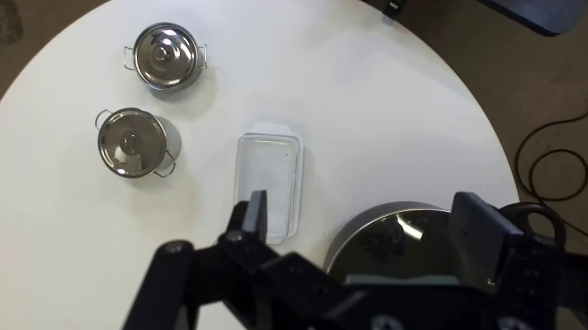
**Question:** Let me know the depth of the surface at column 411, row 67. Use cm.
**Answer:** 50.3

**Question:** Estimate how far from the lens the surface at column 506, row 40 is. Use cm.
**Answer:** 123.2

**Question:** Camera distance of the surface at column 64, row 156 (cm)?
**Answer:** 54.8

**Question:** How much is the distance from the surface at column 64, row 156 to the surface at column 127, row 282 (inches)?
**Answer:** 9.0

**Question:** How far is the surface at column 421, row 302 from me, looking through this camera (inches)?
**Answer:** 3.5

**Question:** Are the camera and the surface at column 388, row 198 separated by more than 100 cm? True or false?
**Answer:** false

